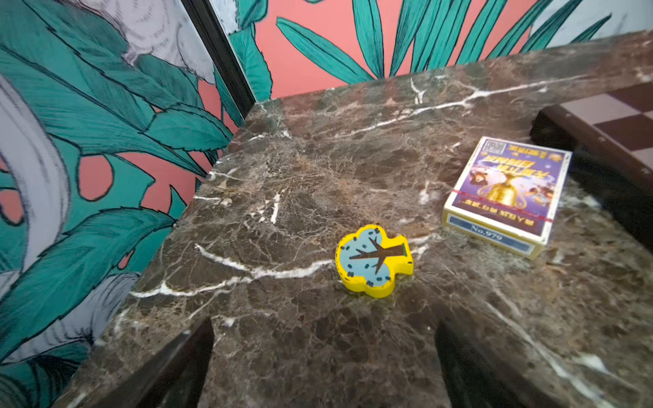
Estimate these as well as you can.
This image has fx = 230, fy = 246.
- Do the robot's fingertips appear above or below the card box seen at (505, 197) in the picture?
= Below
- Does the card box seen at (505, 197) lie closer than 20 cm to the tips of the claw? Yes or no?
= Yes
